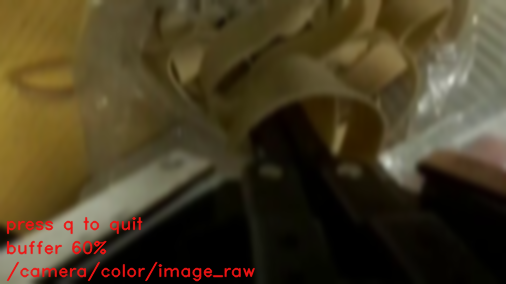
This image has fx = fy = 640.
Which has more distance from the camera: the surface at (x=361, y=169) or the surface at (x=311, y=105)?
surface at (x=311, y=105)

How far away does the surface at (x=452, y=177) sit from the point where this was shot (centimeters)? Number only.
13.3

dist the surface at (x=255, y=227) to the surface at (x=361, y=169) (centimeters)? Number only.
3.3

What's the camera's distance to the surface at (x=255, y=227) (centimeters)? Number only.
11.2

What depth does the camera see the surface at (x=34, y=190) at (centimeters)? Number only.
44.6

